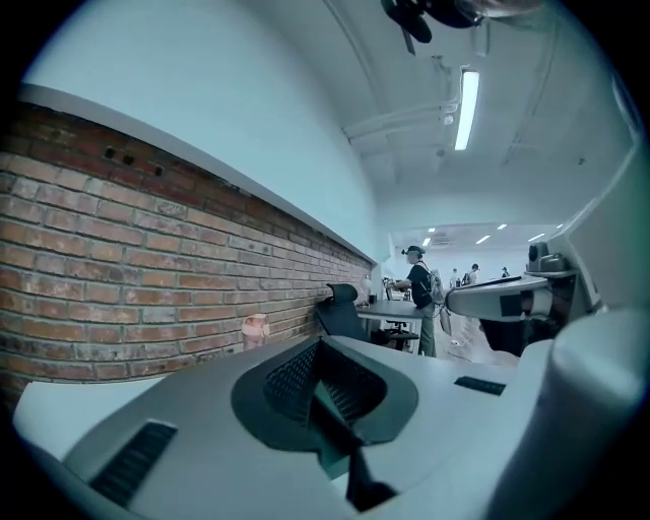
camera depth of the surface at [286, 182]: 0.71 meters
camera depth of the surface at [354, 178]: 1.82 meters
camera depth of the surface at [280, 219]: 0.86 meters
camera depth of the surface at [319, 222]: 1.00 meters
